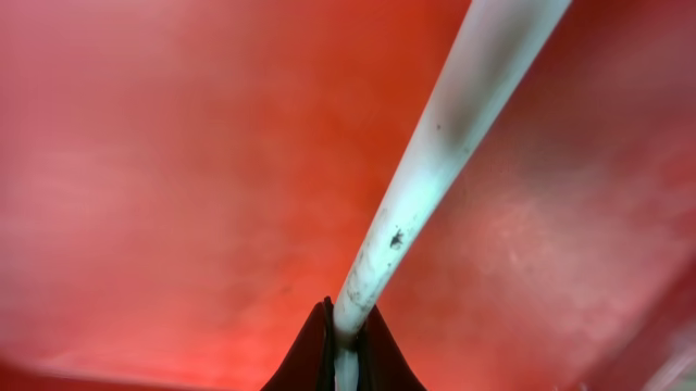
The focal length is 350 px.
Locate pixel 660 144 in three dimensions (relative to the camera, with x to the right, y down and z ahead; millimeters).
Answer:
(100, -17, 112)

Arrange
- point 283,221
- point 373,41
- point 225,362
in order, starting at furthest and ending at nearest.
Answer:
point 225,362
point 283,221
point 373,41

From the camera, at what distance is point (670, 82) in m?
0.10

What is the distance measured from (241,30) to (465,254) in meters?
0.10

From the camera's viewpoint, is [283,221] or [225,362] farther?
[225,362]

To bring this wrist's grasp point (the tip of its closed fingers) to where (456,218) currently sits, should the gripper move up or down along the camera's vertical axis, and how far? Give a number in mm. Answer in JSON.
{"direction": "up", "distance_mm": 26}

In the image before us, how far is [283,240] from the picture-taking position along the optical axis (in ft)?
0.40

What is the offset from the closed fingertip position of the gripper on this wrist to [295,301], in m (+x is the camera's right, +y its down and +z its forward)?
(-0.020, 0.007, 0.041)

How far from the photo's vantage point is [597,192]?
0.12m

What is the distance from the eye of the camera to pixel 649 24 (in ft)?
0.31

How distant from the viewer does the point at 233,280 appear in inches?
5.12

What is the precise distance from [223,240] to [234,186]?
0.02 metres

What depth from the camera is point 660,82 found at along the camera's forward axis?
103mm

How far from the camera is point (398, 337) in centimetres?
14.7

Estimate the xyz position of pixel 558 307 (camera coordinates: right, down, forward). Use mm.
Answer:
(86, 46, 143)

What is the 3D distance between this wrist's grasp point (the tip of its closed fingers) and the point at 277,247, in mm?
41

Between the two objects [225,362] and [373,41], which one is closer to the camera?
[373,41]

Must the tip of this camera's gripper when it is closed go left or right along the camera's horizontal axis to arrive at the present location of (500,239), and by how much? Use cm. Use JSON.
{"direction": "right", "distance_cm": 5.6}

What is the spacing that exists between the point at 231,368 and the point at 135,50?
12.8 centimetres

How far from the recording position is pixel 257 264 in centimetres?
12.7

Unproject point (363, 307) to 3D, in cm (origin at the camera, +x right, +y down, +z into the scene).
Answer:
(0.4, 2.7, 8.5)

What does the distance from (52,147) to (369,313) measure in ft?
0.35

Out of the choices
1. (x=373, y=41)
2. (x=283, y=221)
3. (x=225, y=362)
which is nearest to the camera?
(x=373, y=41)

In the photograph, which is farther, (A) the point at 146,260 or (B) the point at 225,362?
(B) the point at 225,362

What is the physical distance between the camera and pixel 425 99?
4.03 inches

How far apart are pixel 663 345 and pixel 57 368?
252 millimetres

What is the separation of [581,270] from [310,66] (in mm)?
125
